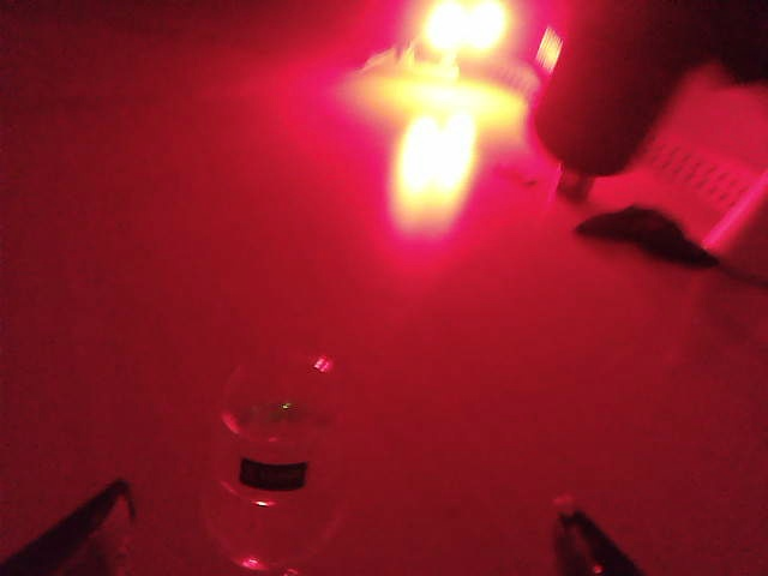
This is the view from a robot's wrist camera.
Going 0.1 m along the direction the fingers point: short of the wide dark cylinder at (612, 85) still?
yep
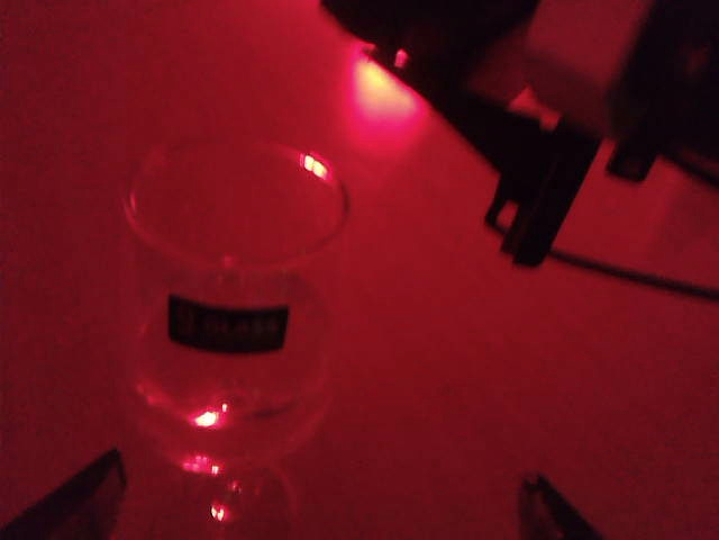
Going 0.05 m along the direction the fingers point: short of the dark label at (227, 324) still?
nope
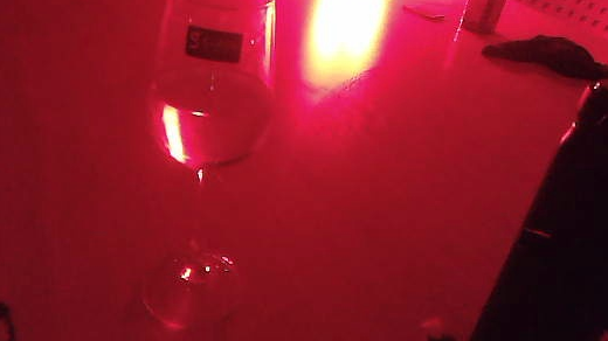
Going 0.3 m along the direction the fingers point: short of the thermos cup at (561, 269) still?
nope
